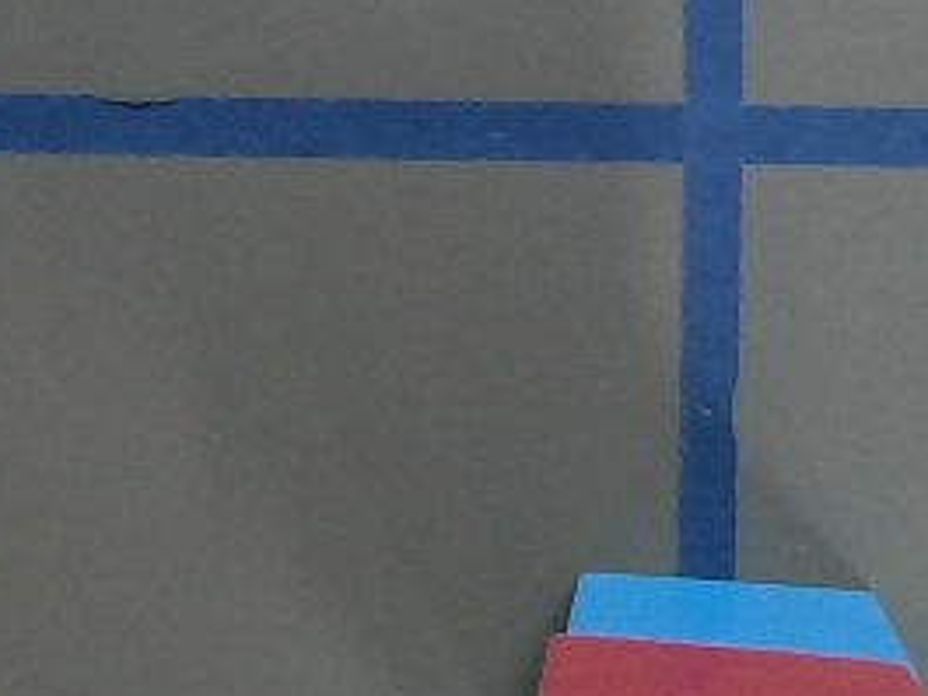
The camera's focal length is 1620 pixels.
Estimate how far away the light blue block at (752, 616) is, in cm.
25.2
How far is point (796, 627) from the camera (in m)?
0.247
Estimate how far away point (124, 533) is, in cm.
27.4
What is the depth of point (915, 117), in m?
0.275
